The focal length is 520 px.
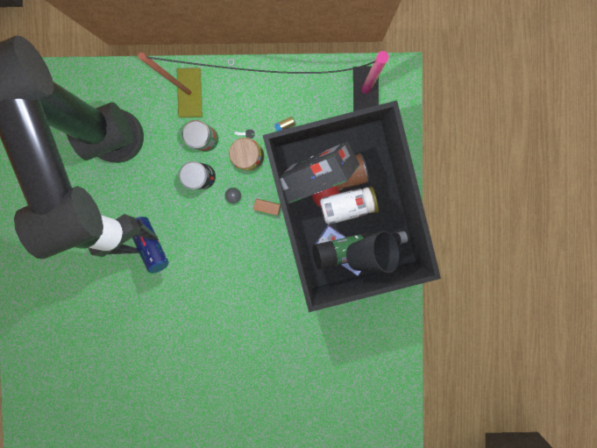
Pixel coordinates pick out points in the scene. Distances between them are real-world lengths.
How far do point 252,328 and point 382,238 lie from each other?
448mm

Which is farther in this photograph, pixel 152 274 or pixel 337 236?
pixel 152 274

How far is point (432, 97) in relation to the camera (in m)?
2.174

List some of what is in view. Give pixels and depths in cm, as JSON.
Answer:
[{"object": "jar", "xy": [246, 154], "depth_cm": 125.2}, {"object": "box", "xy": [319, 173], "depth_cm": 112.2}, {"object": "can", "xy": [196, 175], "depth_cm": 124.1}]

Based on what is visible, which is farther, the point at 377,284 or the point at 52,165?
the point at 377,284

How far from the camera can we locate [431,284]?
2226 mm

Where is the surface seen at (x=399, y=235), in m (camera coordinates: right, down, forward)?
(0.246, 0.028, 1.270)

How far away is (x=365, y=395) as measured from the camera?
1.389 m

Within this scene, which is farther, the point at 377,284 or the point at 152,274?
the point at 152,274

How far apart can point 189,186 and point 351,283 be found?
17.90 inches

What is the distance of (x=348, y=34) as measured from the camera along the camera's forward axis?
206.2 centimetres

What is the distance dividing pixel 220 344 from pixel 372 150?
25.31 inches

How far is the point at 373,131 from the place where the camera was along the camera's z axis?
133.9cm

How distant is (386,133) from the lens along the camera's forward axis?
4.290 ft

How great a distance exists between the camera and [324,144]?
4.414 ft

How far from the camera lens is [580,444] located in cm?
225.2

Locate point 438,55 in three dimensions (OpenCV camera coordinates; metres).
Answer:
(0.585, -0.702, 2.161)

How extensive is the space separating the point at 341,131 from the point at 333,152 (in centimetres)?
22.9
